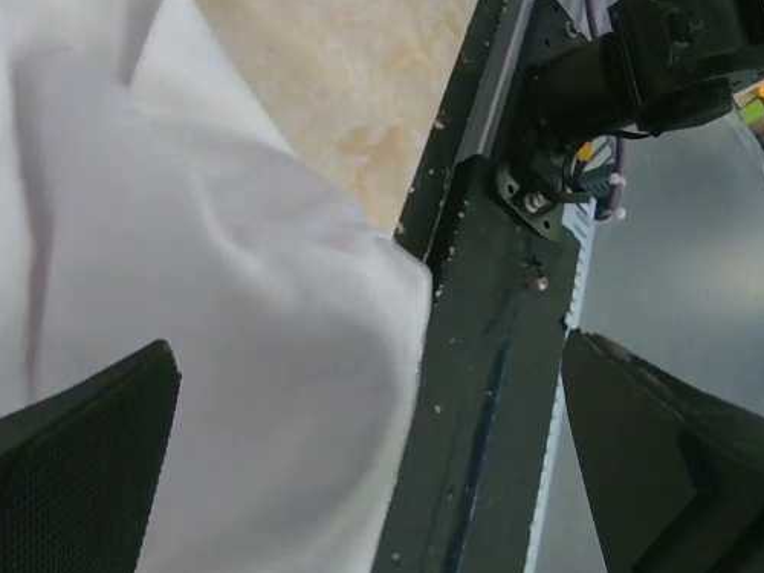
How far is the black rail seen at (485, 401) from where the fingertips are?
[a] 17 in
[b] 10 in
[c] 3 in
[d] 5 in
b
